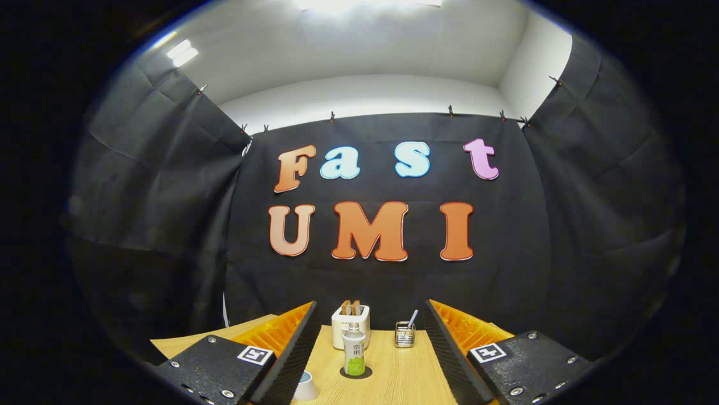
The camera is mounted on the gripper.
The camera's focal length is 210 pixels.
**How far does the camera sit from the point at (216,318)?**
33 in

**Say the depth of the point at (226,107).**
93 in

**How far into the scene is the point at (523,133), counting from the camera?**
41 in

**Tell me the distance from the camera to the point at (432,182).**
38 in

